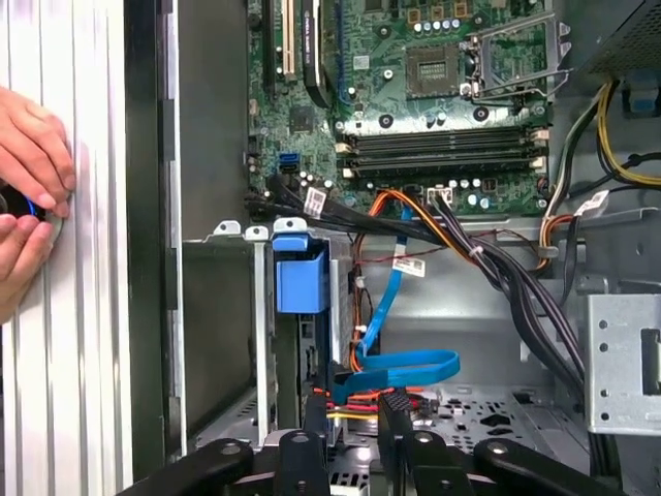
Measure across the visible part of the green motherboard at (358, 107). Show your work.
True size: about 24.5 cm
Endpoints: (249, 107), (551, 107)
Size in the image = 551 - 249 = 302 px
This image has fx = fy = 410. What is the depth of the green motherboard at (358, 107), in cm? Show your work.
Depth = focal length * true size / size in the image = 410 * 24.5 / 302 = 33.3 cm
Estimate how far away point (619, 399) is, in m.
0.176
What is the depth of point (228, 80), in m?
0.318
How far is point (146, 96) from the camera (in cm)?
20.5
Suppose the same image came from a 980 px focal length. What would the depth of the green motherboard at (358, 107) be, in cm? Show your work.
Depth = focal length * true size / size in the image = 980 * 24.5 / 302 = 79.5 cm
